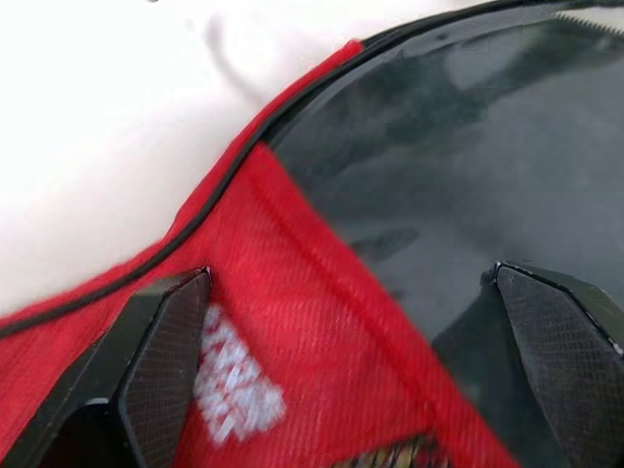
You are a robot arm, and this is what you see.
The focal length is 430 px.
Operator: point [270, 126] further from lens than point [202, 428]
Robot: Yes.
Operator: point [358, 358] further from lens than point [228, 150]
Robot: No.
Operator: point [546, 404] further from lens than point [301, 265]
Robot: No.
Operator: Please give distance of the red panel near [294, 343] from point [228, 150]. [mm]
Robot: About 57 millimetres.
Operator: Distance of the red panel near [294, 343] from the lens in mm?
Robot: About 93 millimetres.
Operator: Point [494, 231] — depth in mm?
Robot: About 106 millimetres.
